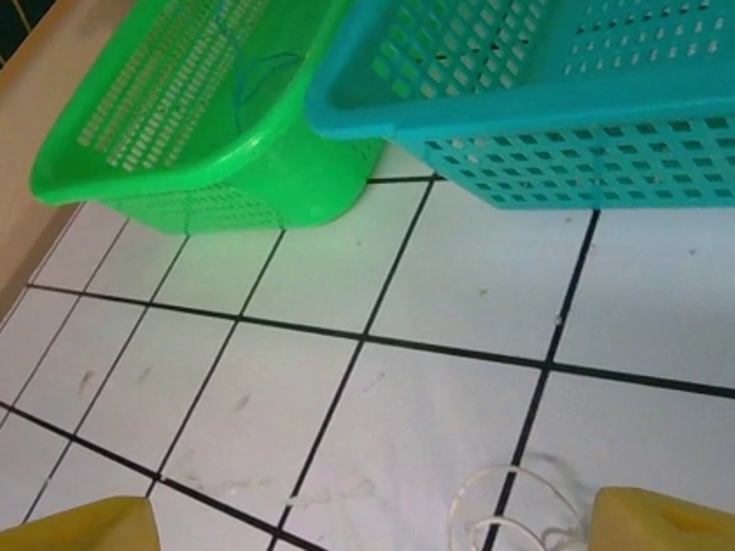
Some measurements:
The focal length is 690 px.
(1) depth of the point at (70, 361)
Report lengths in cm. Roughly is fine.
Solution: The depth is 50 centimeters.
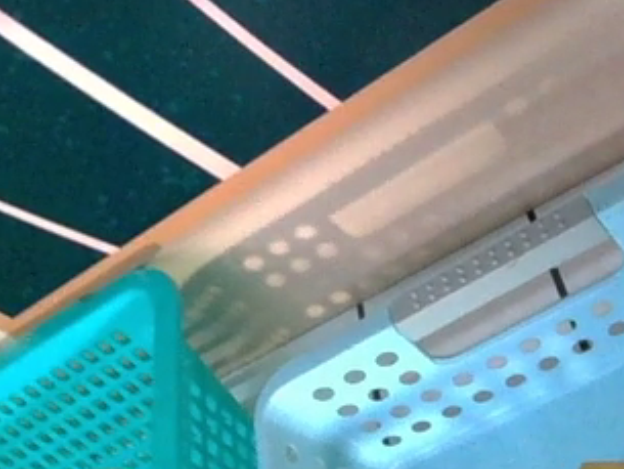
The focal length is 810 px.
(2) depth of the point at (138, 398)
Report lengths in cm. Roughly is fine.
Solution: The depth is 41 centimeters.
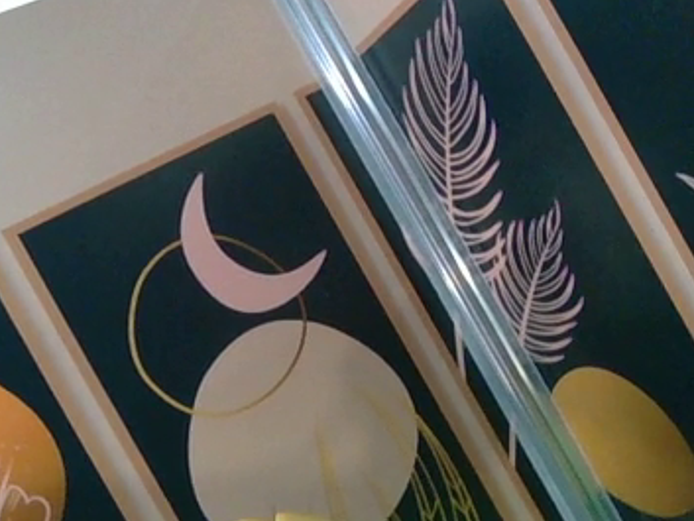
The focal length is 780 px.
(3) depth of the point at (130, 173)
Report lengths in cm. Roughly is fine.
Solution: The depth is 78 centimeters.
